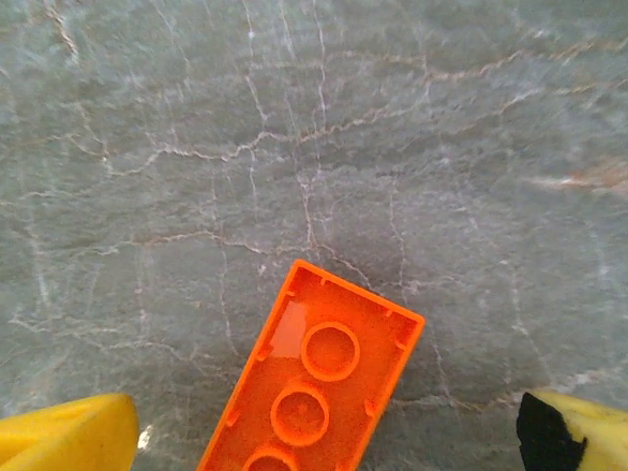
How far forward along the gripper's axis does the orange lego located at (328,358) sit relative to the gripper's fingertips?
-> 0.8 cm
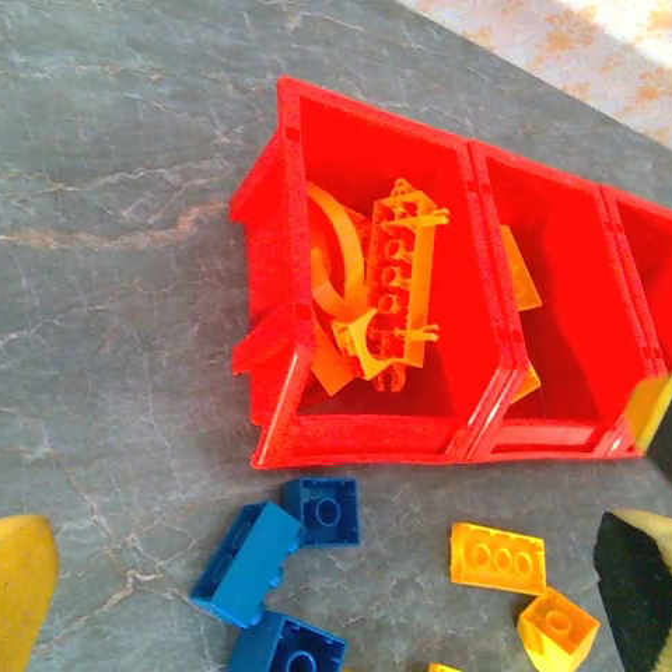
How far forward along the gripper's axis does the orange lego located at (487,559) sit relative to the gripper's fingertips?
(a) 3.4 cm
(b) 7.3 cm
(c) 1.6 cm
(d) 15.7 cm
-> d
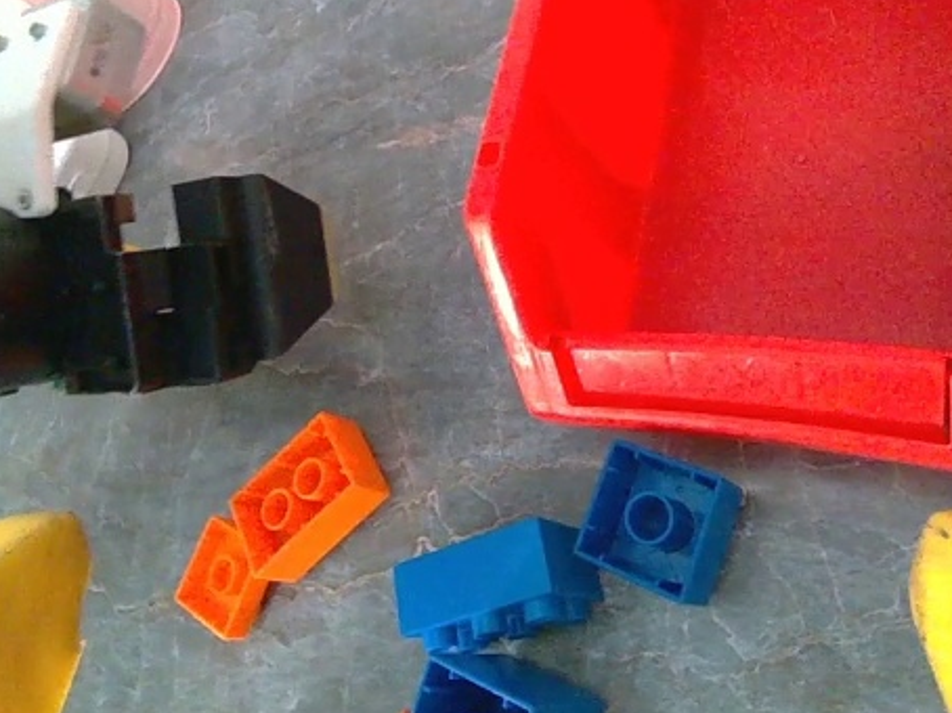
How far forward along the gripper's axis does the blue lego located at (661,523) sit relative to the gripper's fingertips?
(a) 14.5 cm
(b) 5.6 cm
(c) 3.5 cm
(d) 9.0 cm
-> d
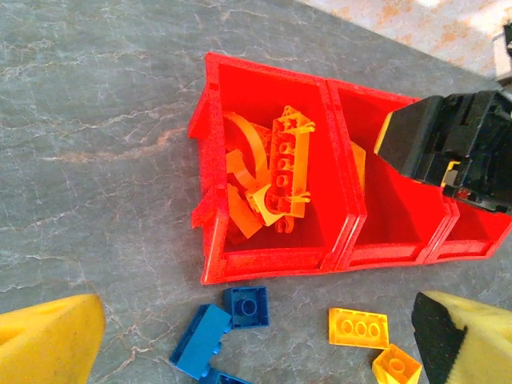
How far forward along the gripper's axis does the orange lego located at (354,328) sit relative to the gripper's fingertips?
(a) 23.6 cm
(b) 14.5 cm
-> b
